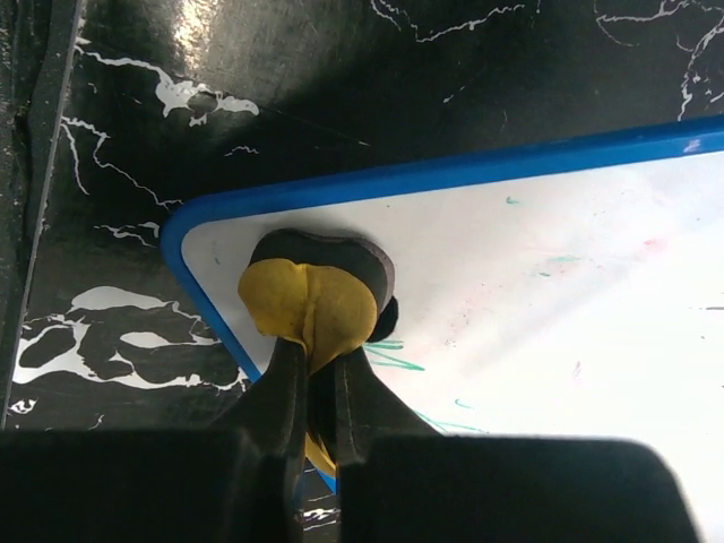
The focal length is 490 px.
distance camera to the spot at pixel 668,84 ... 0.20 metres.
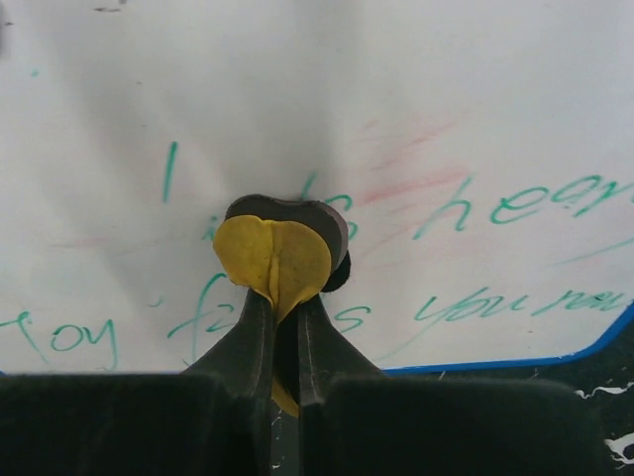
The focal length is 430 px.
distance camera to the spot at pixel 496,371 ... 0.23 metres.
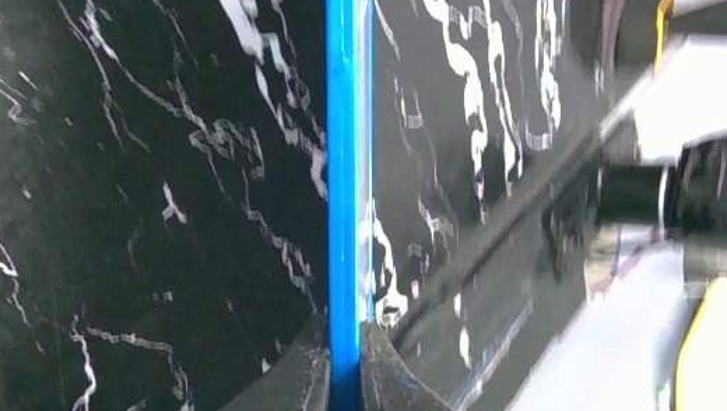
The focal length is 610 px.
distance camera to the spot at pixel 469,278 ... 0.41 metres.
